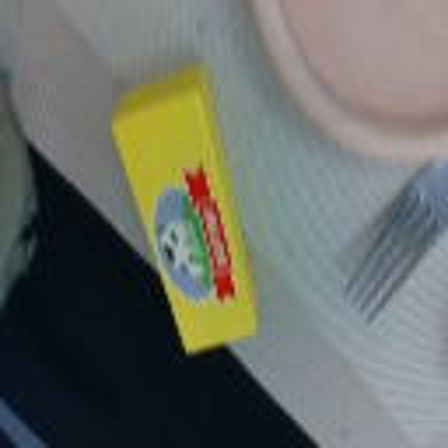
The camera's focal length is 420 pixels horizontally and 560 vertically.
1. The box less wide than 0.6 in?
no
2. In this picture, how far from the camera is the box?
6.3 in
